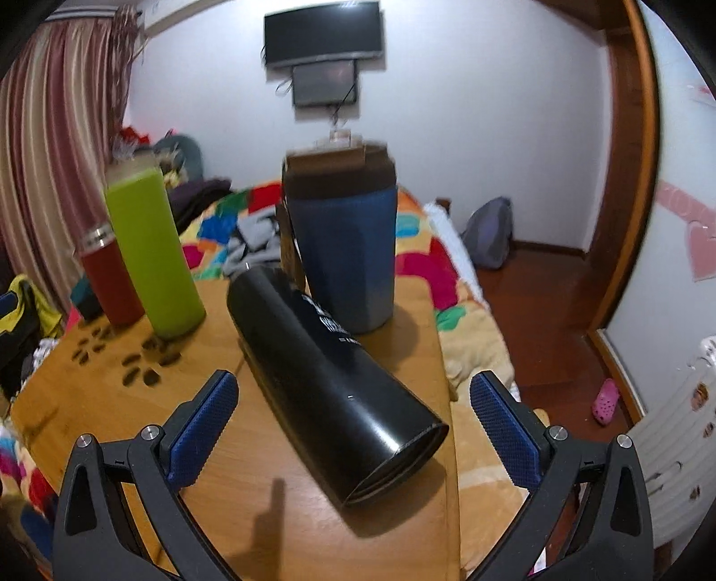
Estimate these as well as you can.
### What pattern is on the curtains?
Vertical stripes.

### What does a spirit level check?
It checks whether a surface is level or, in many cases, truly vertical.

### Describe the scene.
Several bottles and cups are on a wooden table, with one black container lying on its side between two gripper fingers. Behind the table is a bed with a colourful cover, and a screen is mounted on the pale wall. There are striped curtains on the left and a doorway on the right.

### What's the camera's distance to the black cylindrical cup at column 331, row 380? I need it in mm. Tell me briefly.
I'd estimate 126 mm.

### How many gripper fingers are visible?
Two gripper fingers are visible.

